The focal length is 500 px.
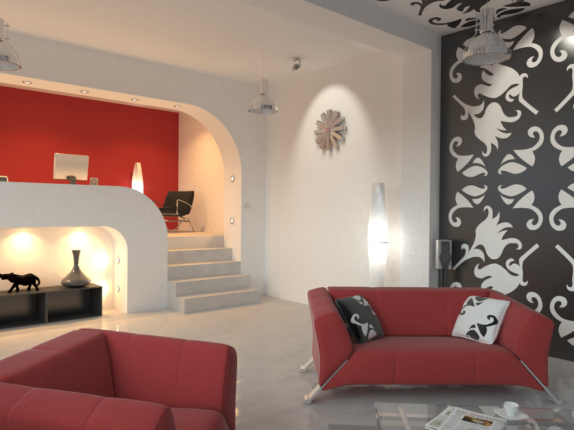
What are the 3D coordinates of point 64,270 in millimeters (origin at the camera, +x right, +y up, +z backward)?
(-2993, -744, -6695)

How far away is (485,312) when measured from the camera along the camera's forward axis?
159 inches

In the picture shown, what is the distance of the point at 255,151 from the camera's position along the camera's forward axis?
27.0 ft

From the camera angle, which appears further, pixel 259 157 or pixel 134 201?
pixel 259 157

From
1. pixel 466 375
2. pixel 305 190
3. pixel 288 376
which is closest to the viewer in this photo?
pixel 466 375

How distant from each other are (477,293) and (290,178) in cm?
408

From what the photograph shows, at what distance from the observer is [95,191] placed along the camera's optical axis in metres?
6.50

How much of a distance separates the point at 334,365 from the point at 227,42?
13.9ft

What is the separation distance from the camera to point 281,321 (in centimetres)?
638

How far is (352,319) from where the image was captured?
12.9 ft

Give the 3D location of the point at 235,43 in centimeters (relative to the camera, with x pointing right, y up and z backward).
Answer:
(-64, 213, -617)

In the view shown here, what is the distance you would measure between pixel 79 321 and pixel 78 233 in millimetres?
1236

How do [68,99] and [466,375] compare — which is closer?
[466,375]

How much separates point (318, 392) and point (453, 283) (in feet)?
8.39

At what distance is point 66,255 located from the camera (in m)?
6.71

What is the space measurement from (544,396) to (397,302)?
1.31 metres

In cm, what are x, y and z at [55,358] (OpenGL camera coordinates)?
(-110, -68, -236)

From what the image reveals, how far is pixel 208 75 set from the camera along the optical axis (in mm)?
7604

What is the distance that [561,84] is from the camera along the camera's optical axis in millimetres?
4857

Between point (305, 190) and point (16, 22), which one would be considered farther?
point (305, 190)

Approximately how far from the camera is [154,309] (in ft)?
23.2

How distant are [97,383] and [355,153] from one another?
198 inches

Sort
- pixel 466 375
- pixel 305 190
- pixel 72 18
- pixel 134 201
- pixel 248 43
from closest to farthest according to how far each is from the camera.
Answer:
pixel 466 375 → pixel 72 18 → pixel 248 43 → pixel 134 201 → pixel 305 190
